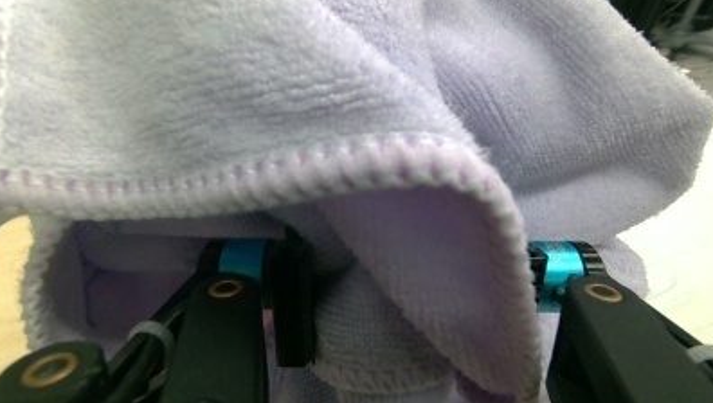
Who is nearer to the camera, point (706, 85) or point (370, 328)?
point (370, 328)
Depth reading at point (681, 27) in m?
about 2.99 meters
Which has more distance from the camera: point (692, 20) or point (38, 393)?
point (692, 20)
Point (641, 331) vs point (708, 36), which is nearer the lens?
point (641, 331)
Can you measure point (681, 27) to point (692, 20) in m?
about 0.18 meters
